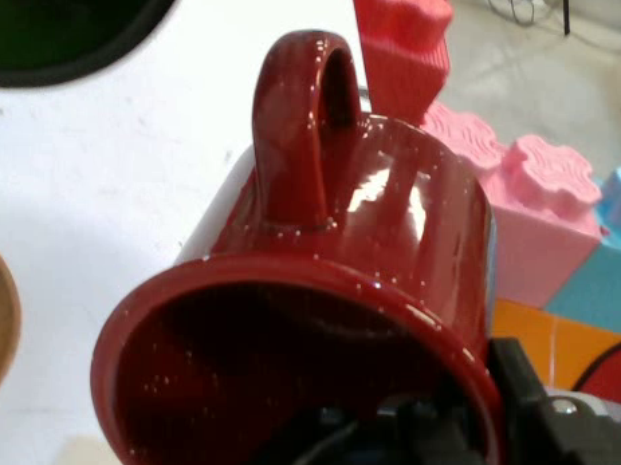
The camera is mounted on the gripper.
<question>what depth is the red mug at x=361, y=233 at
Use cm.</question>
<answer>It's 15.4 centimeters away.</answer>
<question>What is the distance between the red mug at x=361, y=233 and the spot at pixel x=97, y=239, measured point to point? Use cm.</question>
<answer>About 29.7 centimeters.</answer>
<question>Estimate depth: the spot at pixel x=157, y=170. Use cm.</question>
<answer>That's 48.0 centimeters.</answer>
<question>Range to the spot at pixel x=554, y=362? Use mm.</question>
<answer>I'd estimate 1279 millimeters.</answer>
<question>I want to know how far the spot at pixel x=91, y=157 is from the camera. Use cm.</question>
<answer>I'd say 47.0 centimeters.</answer>
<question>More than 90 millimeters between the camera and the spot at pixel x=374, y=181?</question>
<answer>yes</answer>
